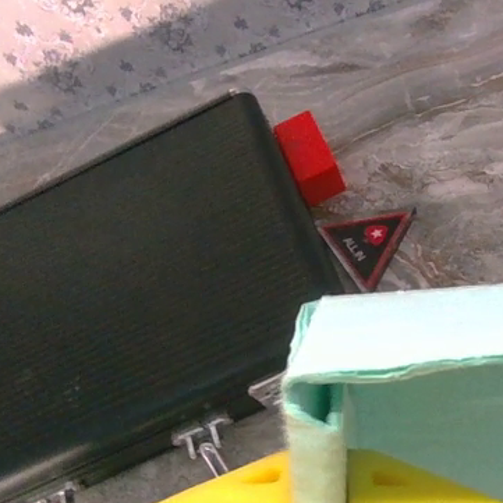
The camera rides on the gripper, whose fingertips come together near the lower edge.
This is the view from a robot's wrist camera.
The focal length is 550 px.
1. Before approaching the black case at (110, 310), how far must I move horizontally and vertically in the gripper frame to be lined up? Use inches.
left: 4.8 inches, then down: 3.2 inches
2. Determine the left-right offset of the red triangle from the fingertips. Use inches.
right: 1.0 inches
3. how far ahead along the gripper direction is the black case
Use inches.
8.0 inches
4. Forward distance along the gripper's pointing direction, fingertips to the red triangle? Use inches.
10.3 inches
